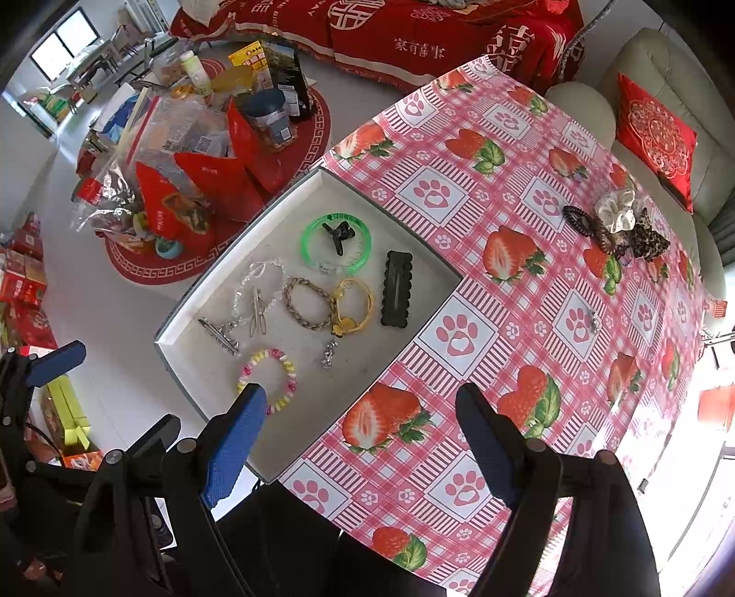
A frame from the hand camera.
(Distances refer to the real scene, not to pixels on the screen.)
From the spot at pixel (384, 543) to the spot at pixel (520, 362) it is 26.4 cm.
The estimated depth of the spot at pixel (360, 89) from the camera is 102.7 cm.
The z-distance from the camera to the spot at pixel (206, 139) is 45.8 cm.
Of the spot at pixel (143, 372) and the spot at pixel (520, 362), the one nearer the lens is the spot at pixel (520, 362).
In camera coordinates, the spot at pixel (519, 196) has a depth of 32.1 cm.
